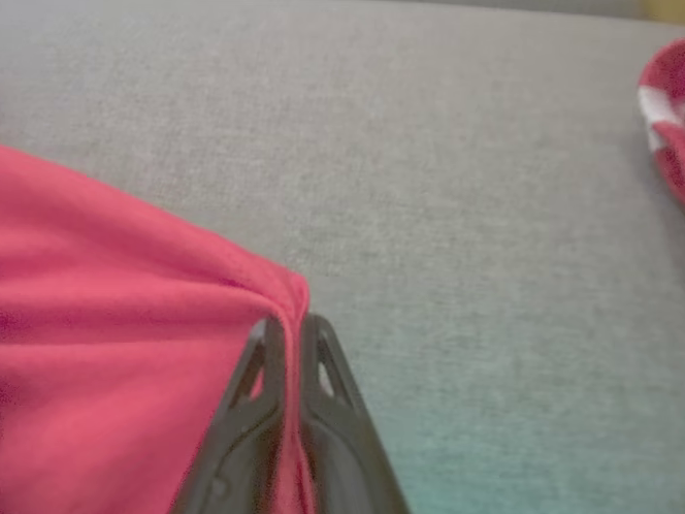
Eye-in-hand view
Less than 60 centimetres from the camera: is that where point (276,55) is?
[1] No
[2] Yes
[2]

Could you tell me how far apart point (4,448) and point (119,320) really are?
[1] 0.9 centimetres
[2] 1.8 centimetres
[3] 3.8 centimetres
[3]

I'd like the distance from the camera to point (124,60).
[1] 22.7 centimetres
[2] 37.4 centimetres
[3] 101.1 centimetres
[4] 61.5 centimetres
[1]

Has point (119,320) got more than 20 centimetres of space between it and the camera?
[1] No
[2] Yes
[1]

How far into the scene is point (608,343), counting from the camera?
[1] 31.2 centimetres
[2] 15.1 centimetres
[2]

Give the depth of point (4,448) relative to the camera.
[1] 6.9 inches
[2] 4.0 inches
[2]

